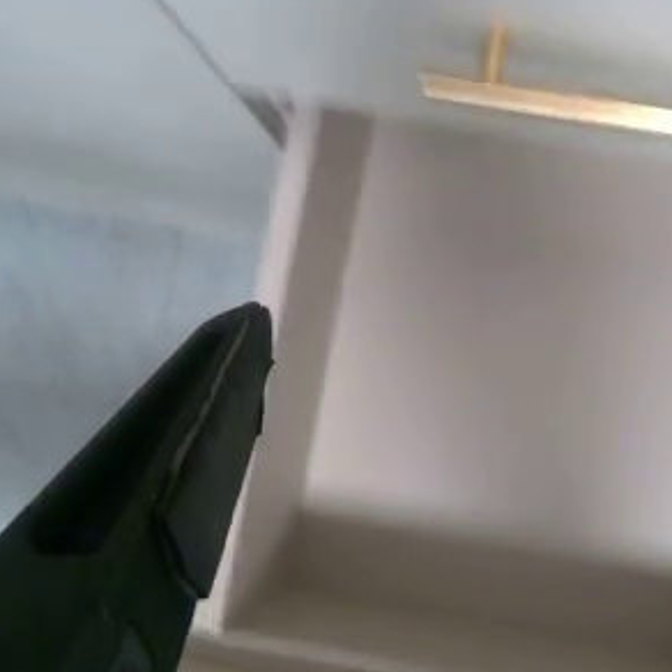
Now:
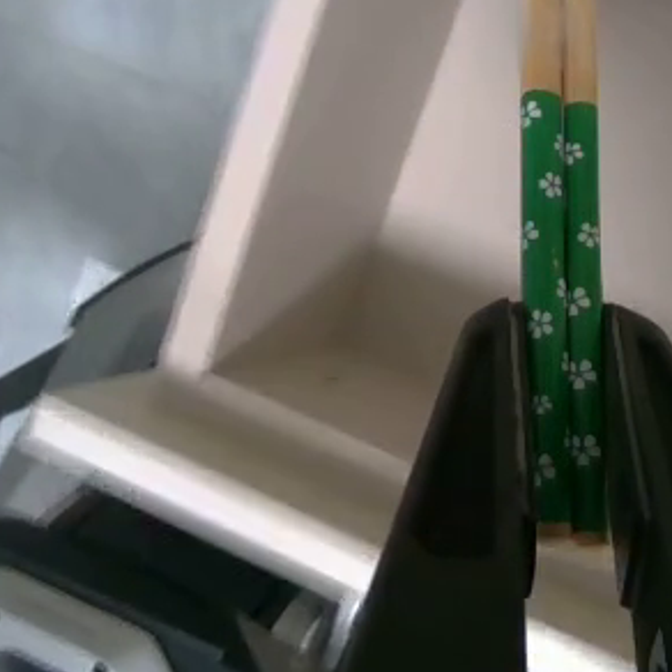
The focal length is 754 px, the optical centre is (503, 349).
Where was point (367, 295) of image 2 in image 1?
[300, 548]
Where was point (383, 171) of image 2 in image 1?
[299, 466]
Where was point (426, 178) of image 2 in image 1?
[328, 460]
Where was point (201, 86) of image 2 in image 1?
[108, 389]
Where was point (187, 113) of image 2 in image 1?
[99, 413]
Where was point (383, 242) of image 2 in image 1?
[305, 509]
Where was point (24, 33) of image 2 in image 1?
out of view
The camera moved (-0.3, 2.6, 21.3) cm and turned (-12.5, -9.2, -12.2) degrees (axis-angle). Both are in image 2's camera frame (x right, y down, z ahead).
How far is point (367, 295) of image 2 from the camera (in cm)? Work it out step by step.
Match in image 1: (300, 548)
Lens distortion: small
Without the rotation = (300, 548) rotated by (12.5, 9.2, 12.2) degrees = (411, 345)
Shift in y = 345 - 295 = 50 px
Pixels from centre = 345 - 349 = -4 px
Depth = (focal length × move down - pixels from centre × move ahead) / shift = (754 × 2.6 - (-4) × 21.3) / 50 = (1960.4 - (-85.2)) / 50 = 2045.6 / 50 = 40.9 cm
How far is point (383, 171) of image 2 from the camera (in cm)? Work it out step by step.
Match in image 1: (299, 466)
Lens distortion: small
Without the rotation = (299, 466) rotated by (12.5, 9.2, 12.2) degrees = (423, 269)
Shift in y = 269 - 171 = 98 px
Pixels from centre = 269 - 349 = -80 px
Depth = (focal length × move down - pixels from centre × move ahead) / shift = (754 × 2.6 - (-80) × 21.3) / 98 = (1960.4 - (-1704)) / 98 = 3664.4 / 98 = 37.4 cm
